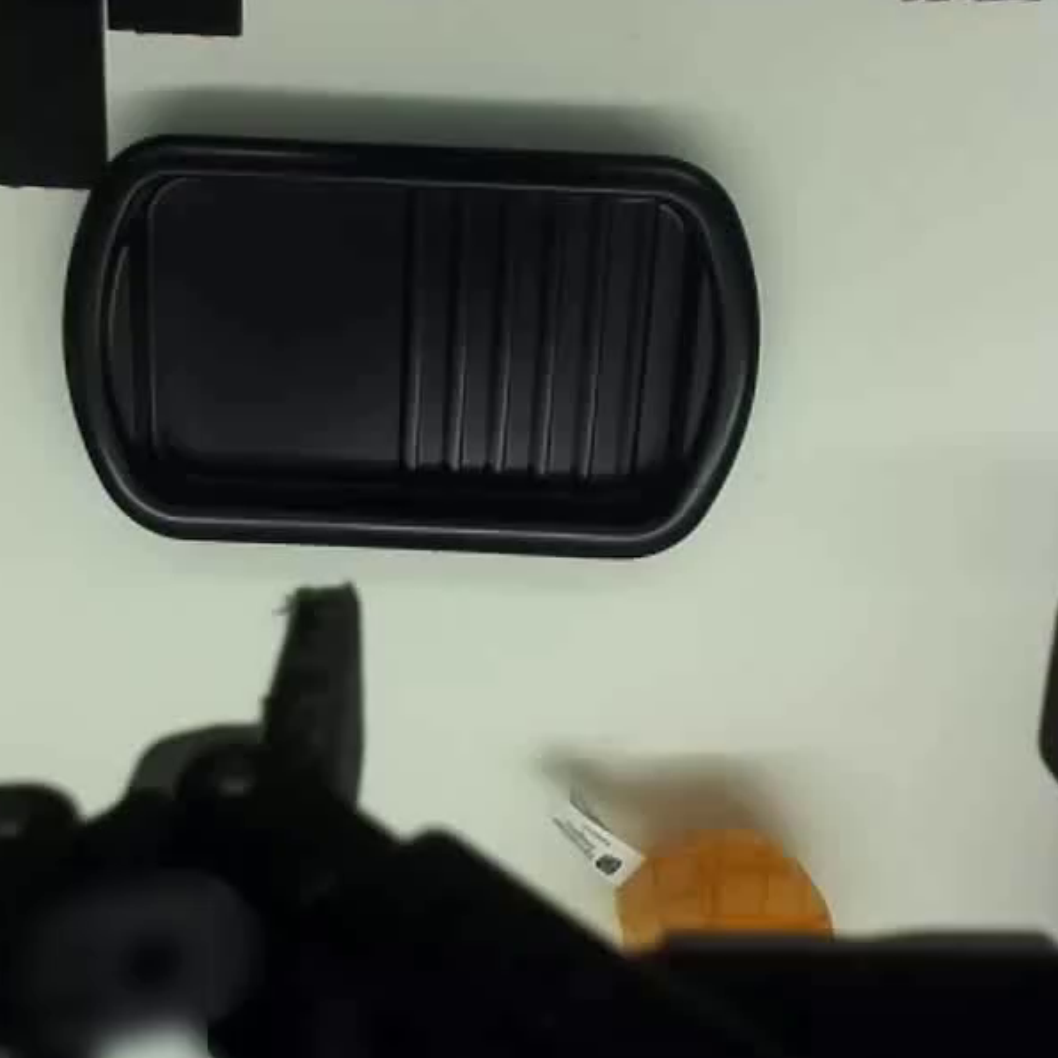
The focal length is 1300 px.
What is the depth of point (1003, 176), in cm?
48.8
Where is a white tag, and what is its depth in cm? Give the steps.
Location: (611, 858)
Edges: (555, 807), (630, 874)
Size in the image = √((630 - 555)² + (874 - 807)²) = 101 px
True size ≈ 4.4 cm
Distance from the camera = focal length × true size / size in the image = 1300 × 4.4 / 101 = 56.6 cm
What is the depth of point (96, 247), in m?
0.489
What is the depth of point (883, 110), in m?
0.482
